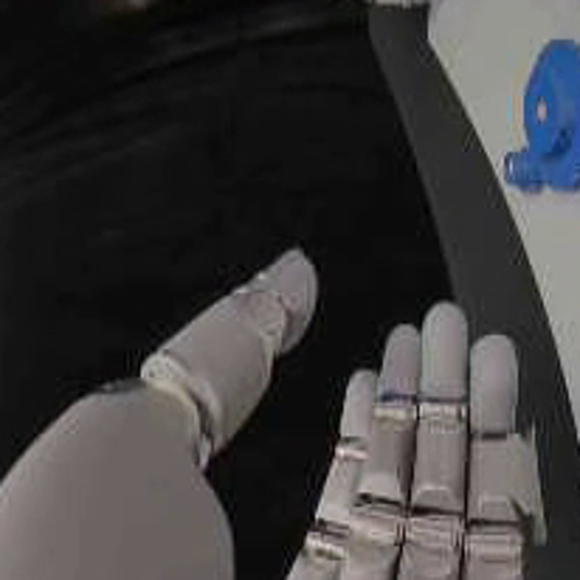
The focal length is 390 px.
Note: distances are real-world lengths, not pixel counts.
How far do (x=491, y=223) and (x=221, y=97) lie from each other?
123.2 cm

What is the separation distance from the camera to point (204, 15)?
1415 mm

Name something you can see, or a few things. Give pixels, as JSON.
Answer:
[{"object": "gear", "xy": [561, 108]}]

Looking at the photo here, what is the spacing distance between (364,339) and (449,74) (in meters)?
0.508

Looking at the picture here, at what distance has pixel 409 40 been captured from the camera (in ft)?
1.588

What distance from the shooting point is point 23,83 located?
1419mm

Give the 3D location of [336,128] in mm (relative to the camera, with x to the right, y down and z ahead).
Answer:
(143, -398, 1159)

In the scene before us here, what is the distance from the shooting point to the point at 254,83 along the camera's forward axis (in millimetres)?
1364

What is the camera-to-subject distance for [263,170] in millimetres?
1097

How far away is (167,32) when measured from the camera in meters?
1.440

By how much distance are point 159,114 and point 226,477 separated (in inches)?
45.33

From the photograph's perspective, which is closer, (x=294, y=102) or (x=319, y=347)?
(x=319, y=347)

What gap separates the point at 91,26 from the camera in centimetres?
133.5

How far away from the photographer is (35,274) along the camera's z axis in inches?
42.03

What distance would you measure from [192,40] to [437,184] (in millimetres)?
1392

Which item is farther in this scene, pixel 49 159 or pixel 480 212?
pixel 49 159

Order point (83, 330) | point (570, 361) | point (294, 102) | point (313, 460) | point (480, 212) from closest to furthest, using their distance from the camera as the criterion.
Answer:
point (570, 361) → point (480, 212) → point (313, 460) → point (83, 330) → point (294, 102)

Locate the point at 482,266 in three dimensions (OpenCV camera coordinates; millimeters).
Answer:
(169, -25, 320)
